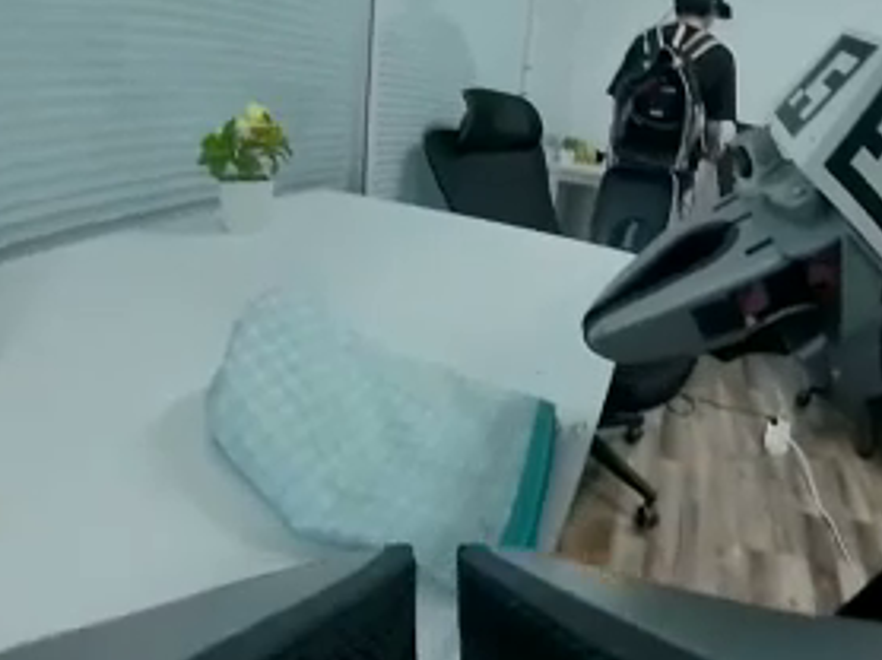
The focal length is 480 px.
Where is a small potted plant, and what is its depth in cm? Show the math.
Location: (249, 150)
Opposite edges: (232, 118), (269, 216)
Apparent size = √((269 − 232)² + (216 − 118)²) = 105 px
Actual size ≈ 13.0 cm
Depth = focal length × actual size ÷ apparent size = 480 × 13.0 ÷ 105 = 59.4 cm
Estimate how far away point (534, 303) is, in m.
0.466
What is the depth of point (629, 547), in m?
1.132
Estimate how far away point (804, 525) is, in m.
1.203
